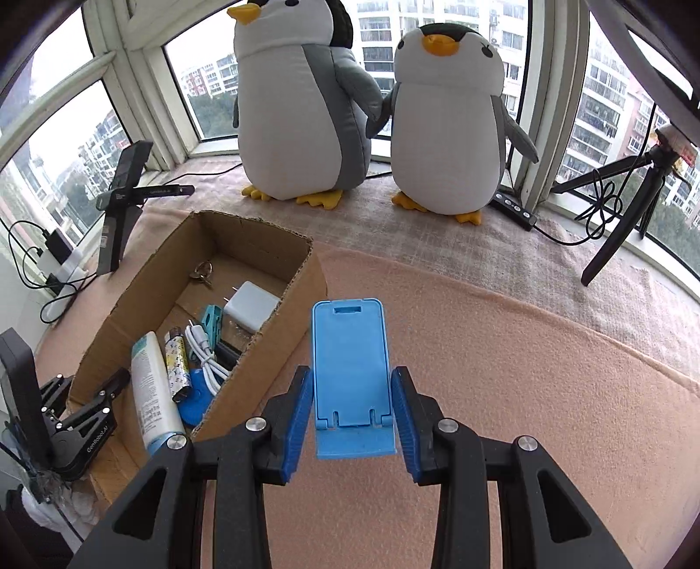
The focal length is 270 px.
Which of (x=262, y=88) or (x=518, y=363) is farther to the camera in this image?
(x=262, y=88)

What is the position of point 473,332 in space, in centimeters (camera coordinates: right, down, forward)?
(10.0, 2.4, 20.4)

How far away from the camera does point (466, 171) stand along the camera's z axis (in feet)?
0.714

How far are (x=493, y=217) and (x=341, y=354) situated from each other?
26.4 centimetres

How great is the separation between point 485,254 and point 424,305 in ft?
0.313

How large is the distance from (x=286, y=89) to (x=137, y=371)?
0.304 metres

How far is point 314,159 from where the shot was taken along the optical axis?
0.265m

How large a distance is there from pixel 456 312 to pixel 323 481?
16.9 centimetres

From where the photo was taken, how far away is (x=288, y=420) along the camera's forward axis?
80 millimetres

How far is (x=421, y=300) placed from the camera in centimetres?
22.6

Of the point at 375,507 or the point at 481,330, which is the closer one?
the point at 375,507

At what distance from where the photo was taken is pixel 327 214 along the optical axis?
30.1 centimetres

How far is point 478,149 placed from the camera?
0.643 feet

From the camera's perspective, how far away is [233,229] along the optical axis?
23.3 cm

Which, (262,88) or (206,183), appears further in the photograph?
(206,183)

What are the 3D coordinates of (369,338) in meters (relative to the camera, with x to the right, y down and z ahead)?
(0.008, 0.017, 0.125)

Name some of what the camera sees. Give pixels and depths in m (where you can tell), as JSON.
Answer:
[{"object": "cardboard box", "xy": [263, 350], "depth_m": 0.161}, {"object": "blue phone stand", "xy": [350, 368], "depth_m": 0.118}, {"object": "black tripod", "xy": [631, 214]}]

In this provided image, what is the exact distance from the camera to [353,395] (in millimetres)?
112
